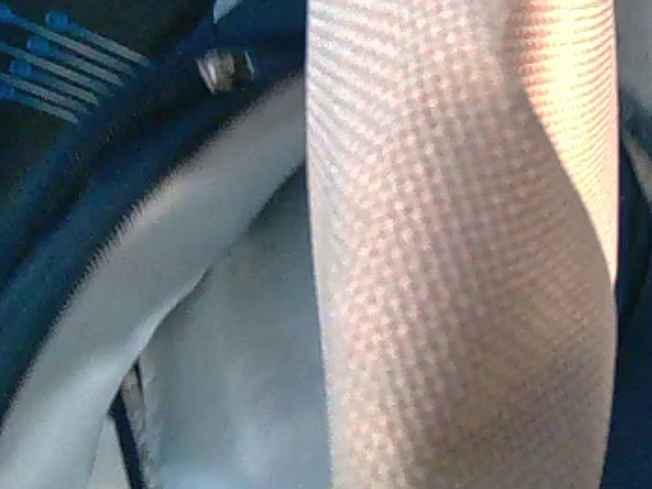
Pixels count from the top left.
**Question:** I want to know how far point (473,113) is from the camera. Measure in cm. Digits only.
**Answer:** 5.4

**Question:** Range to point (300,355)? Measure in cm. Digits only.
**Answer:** 29.1

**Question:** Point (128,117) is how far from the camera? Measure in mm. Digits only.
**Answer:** 208

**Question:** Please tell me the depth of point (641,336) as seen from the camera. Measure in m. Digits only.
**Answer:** 0.237

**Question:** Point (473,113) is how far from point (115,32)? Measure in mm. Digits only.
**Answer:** 677

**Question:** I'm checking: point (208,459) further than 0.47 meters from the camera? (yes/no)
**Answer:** No.

